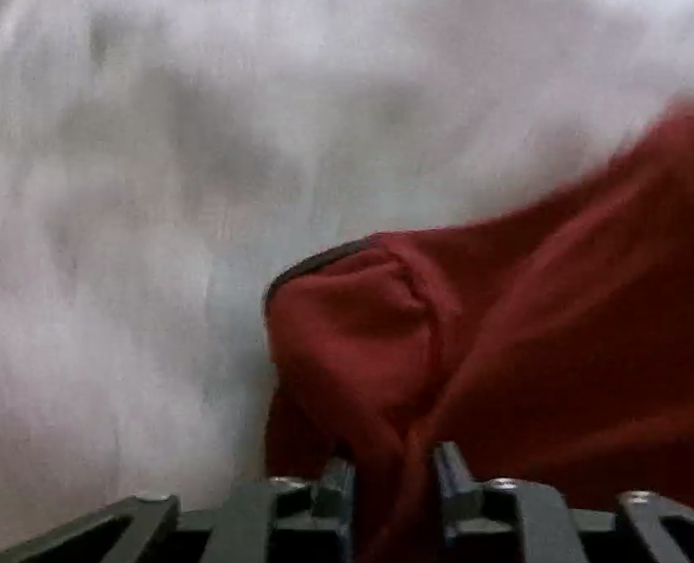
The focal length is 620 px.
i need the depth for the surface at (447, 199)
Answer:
30.2 centimetres.
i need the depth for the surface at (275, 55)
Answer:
39.6 centimetres.
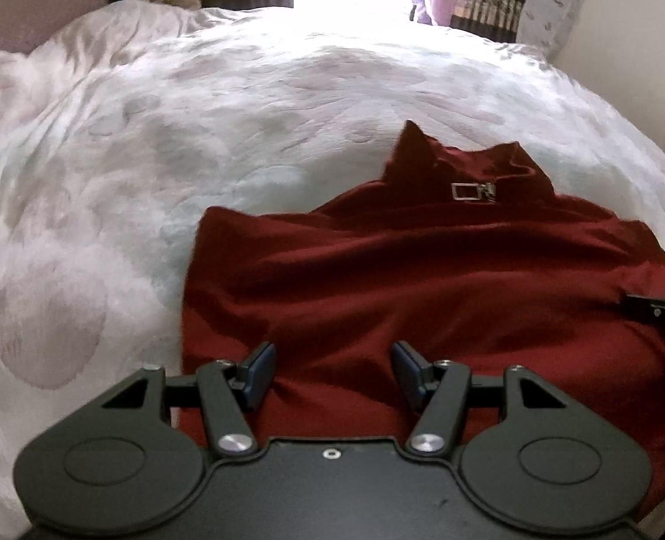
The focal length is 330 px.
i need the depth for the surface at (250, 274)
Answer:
19.2 centimetres.
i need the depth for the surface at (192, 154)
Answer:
29.0 centimetres.
